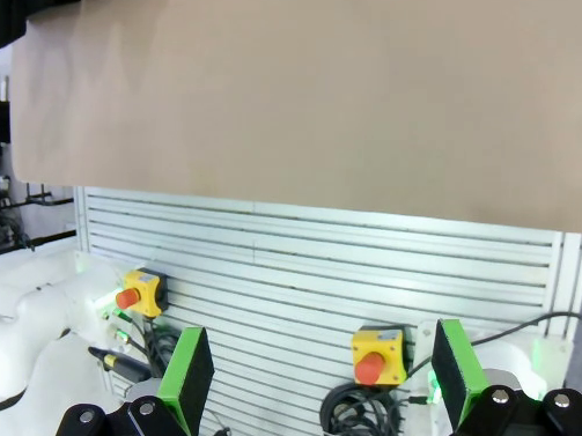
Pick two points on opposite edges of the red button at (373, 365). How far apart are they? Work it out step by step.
Actual span ≈ 4.8 cm
Endpoints: (358, 381), (382, 357)
Apparent span = √((382 − 358)² + (381 − 357)²) = 34 px
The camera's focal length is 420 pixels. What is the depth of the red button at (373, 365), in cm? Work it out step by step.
Distance from the camera = focal length × actual span ÷ apparent span = 420 × 4.8 ÷ 34 = 59.3 cm
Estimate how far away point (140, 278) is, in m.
0.790
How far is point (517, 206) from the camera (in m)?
0.405
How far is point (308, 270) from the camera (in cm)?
67.9
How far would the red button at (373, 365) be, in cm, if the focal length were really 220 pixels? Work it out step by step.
Distance from the camera = focal length × actual span ÷ apparent span = 220 × 4.8 ÷ 34 = 31.1 cm
